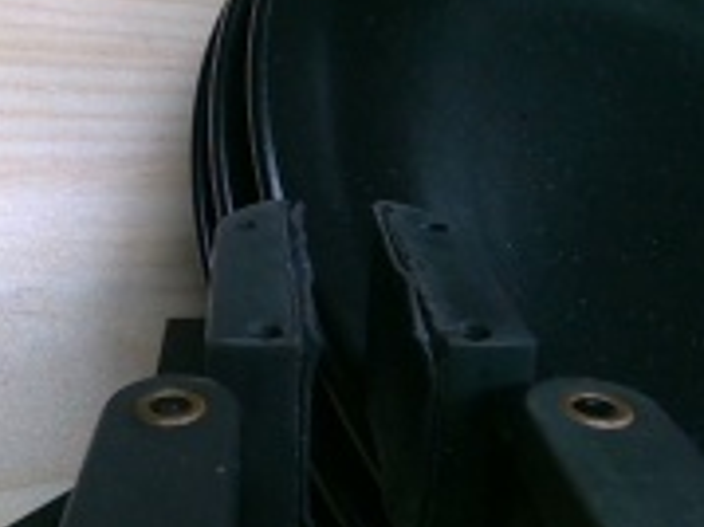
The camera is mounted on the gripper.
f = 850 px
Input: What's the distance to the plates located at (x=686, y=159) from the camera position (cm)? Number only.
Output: 21.8
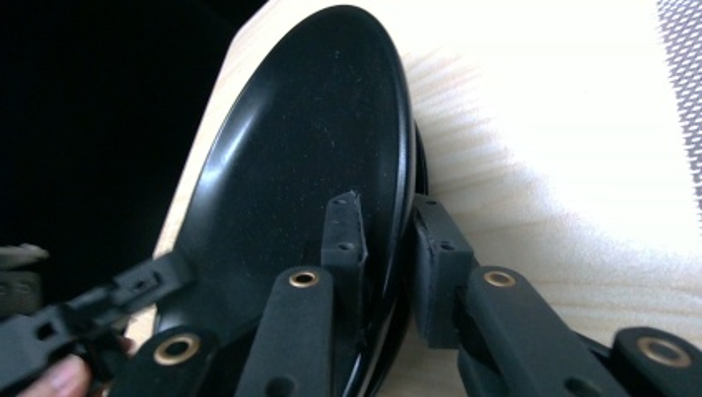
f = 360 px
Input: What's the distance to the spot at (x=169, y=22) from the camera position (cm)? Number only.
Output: 131.8
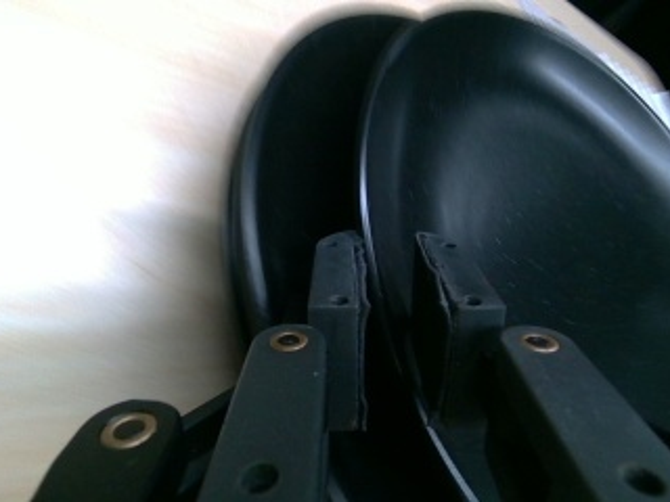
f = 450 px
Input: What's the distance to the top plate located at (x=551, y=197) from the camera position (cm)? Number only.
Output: 19.3
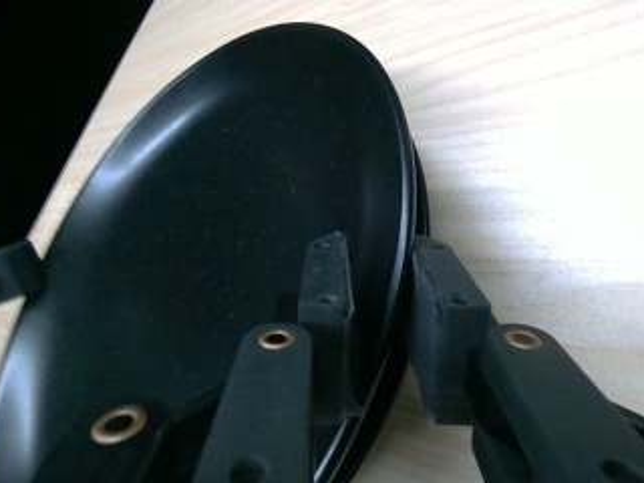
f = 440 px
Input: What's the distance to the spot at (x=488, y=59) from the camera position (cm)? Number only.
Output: 17.1
